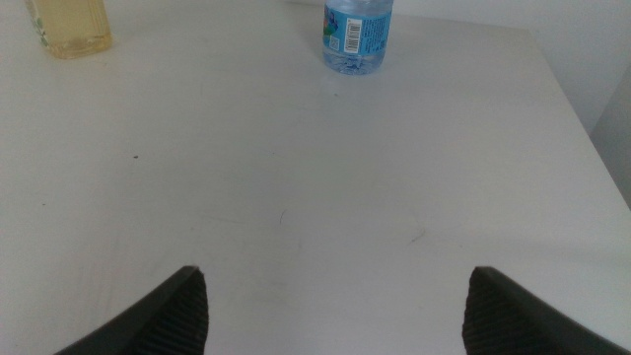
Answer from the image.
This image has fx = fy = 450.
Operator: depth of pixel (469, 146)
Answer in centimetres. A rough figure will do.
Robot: Pixel (469, 146) is at a depth of 39 cm.
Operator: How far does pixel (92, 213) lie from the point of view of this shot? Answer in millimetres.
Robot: The distance between the lens and pixel (92, 213) is 298 mm.
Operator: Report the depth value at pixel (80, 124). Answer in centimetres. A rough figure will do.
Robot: From where the picture was taken, pixel (80, 124) is about 37 cm away.
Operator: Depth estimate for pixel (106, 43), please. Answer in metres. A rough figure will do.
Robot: Seen from the camera, pixel (106, 43) lies at a depth of 0.46 m.
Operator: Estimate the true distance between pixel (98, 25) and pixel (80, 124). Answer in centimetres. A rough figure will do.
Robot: The Euclidean distance from pixel (98, 25) to pixel (80, 124) measures 13 cm.
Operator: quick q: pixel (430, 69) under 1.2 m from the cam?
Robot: Yep
